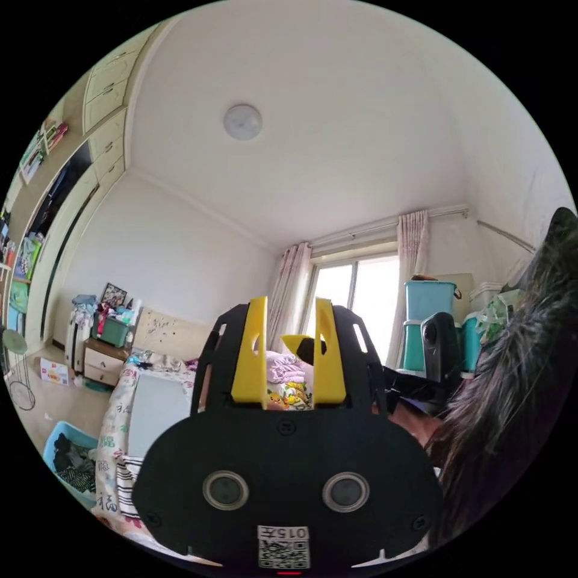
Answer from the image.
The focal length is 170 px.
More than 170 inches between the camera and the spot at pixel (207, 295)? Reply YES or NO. NO.
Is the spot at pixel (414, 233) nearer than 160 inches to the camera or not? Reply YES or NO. YES.
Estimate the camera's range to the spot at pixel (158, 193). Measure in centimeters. Approximately 239.2 centimeters.
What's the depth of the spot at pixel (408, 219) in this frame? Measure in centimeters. Approximately 207.1 centimeters.
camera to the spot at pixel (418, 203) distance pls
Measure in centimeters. Approximately 188.3 centimeters.
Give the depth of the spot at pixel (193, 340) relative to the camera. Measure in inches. Approximately 100.7 inches.
